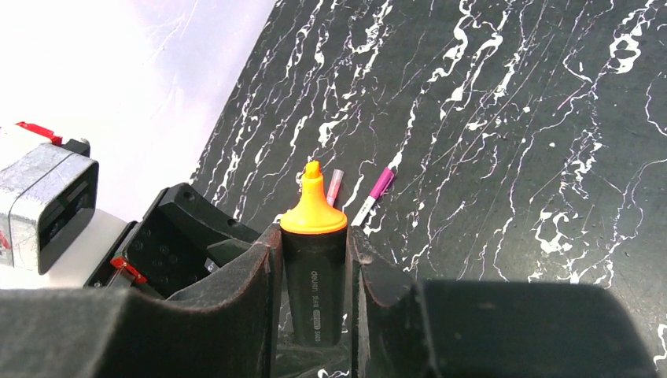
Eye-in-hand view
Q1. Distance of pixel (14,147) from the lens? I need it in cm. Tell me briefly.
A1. The estimated depth of pixel (14,147) from the camera is 14.5 cm.

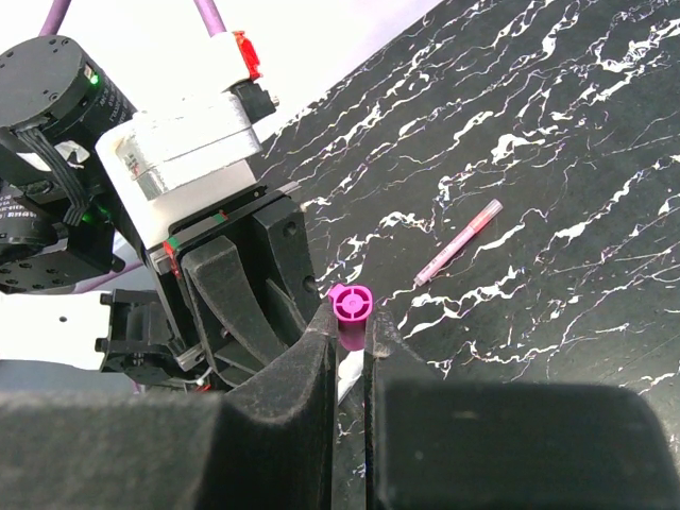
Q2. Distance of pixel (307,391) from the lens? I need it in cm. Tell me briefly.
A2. The estimated depth of pixel (307,391) from the camera is 7.9 cm.

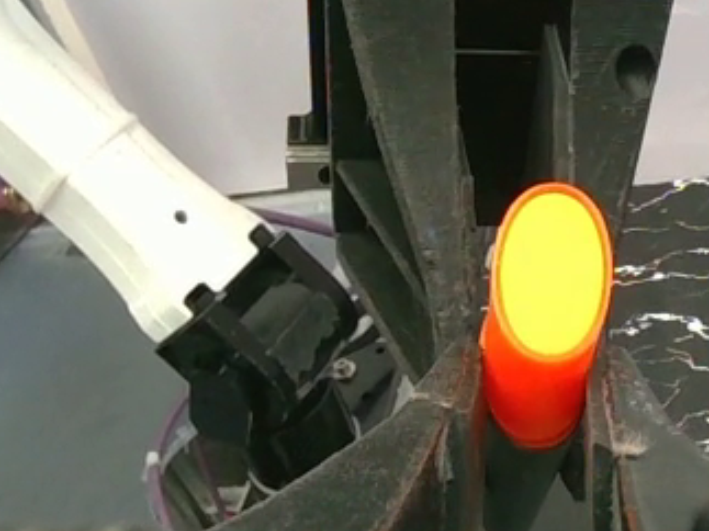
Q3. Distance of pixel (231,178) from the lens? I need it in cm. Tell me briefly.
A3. The estimated depth of pixel (231,178) from the camera is 84.7 cm.

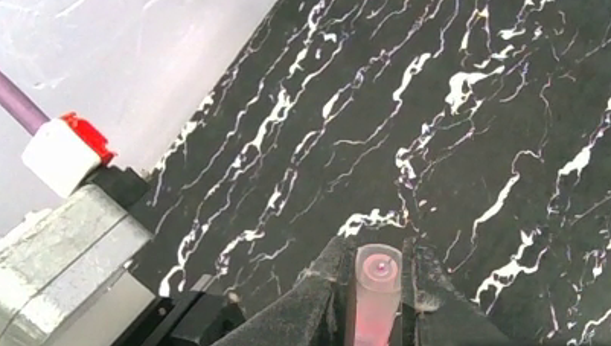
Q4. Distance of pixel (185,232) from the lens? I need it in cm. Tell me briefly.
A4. The estimated depth of pixel (185,232) from the camera is 66.7 cm.

